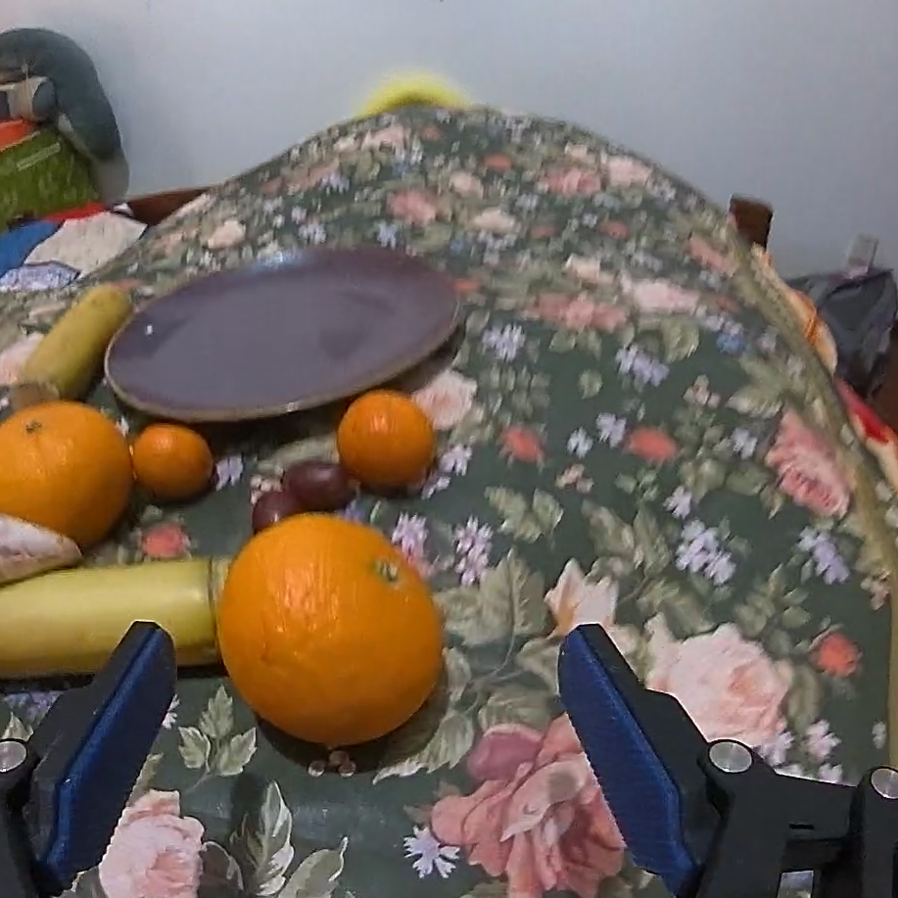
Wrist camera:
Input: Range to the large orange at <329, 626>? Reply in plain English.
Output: It's about 14.0 centimetres away.
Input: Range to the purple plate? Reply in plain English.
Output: It's about 33.7 centimetres away.
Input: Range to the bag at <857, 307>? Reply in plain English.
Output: It's about 99.9 centimetres away.
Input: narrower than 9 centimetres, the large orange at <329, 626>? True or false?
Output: True.
